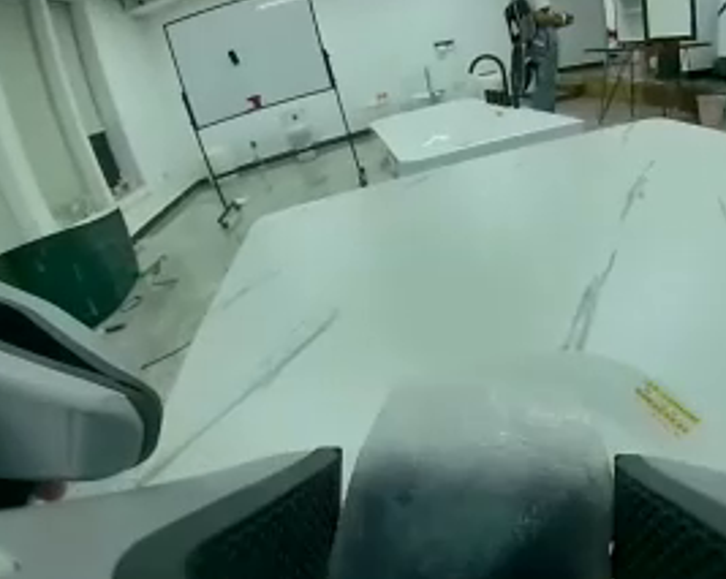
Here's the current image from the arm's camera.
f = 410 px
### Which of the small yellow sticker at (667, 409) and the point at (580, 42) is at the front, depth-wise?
The small yellow sticker at (667, 409).

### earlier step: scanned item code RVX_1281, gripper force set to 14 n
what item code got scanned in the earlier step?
the scanned item code was RVX_1281.

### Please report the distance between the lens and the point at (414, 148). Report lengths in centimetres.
About 161 cm.

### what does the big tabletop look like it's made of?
white marble or a marble-look material

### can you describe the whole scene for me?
a gripper is holding something cloudy and translucent above a big white table with grey marble-like veins. behind it there's another white-topped counter with a black curved faucet, and a whiteboard on a wheeled stand off to the left. the room has pale walls, and a person seems to be standing in the back.

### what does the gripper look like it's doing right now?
it seems to be holding a cloudy, see-through object over a white marble-look table.

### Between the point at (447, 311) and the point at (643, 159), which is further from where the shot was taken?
The point at (643, 159).

